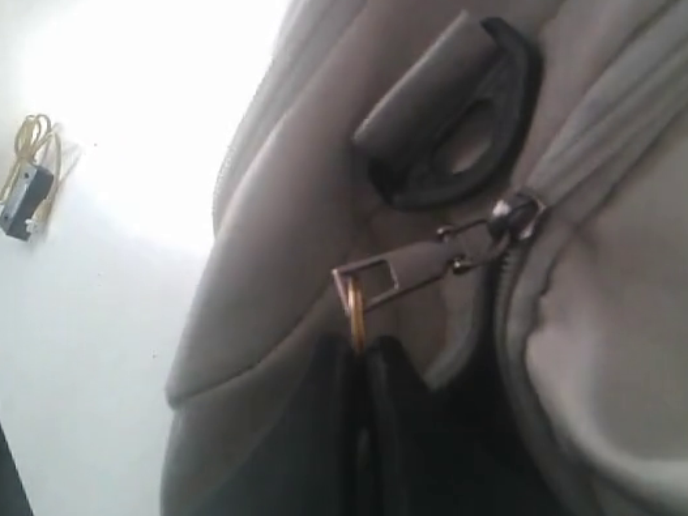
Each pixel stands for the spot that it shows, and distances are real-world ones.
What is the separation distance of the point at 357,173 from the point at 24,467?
0.519 meters

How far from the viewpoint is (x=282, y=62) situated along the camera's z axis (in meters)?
0.145

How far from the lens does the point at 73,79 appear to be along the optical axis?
0.779 metres

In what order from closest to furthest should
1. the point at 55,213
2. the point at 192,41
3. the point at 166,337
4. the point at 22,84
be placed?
1. the point at 166,337
2. the point at 192,41
3. the point at 55,213
4. the point at 22,84

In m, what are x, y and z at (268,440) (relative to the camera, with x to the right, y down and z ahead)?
(-0.010, 0.023, 0.085)

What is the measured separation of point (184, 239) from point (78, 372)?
15.2 centimetres

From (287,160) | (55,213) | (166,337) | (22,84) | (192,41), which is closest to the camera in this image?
(287,160)

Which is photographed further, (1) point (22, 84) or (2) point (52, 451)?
(1) point (22, 84)

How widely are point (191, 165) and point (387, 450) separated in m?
0.464

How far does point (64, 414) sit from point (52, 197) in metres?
0.270

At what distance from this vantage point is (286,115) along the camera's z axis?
14.6 cm

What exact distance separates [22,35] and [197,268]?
2.523 ft

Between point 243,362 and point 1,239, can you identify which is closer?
point 243,362

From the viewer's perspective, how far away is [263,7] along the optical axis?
518mm

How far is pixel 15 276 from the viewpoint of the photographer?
704 mm

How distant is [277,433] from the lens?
8.7 cm

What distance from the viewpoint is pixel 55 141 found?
2.470 ft

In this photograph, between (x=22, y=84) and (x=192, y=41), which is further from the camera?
(x=22, y=84)

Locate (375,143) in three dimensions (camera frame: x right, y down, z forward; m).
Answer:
(0.007, -0.026, 0.146)

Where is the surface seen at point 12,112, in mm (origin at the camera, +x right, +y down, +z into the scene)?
(-470, -206, 912)

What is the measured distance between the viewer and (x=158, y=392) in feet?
1.483

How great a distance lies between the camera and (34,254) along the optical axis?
686 millimetres

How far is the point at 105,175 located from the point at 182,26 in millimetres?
163
